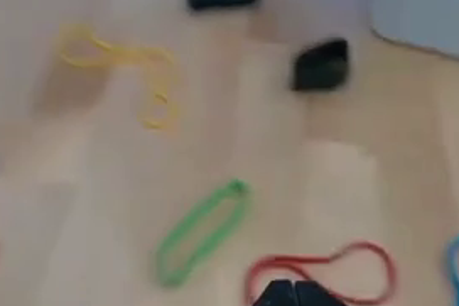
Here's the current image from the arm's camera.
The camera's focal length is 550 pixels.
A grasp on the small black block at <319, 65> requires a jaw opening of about 3.8 centimetres.
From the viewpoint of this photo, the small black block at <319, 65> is 37.9 centimetres away.
